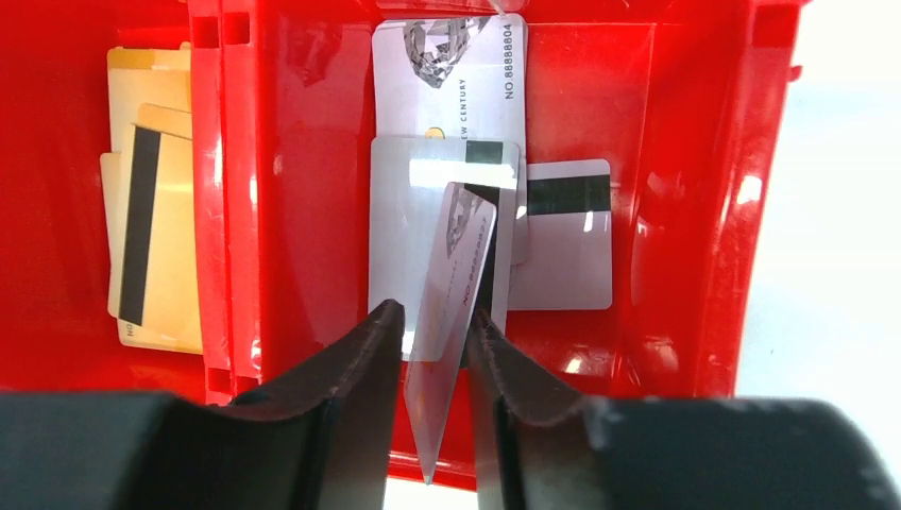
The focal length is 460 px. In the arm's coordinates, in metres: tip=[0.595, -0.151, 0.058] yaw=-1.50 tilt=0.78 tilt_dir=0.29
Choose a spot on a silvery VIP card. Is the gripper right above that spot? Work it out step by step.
Silvery VIP card: at (448, 63)
Going straight down, the gripper lands at: (432, 313)
Error right in the picture ≈ 0.000 m
Error up in the picture ≈ 0.083 m
Picture right, in the arm's axes = (cos(yaw), sin(yaw)) = (cos(-1.50), sin(-1.50)) = (0.071, -0.997)
Picture up, in the arm's axes = (-sin(yaw), cos(yaw)) = (0.997, 0.071)
Move = error right · picture right + error up · picture up = 0.000 · (0.071, -0.997) + 0.083 · (0.997, 0.071) = (0.083, 0.006) m
Goal = tip + move = (0.595, -0.151) + (0.083, 0.006) = (0.678, -0.145) m
Distance to move = √(0.083² + 0.006²) = 0.083 m
Lined up (within 0.02 m)? 0.083 ≥ 0.02, so no
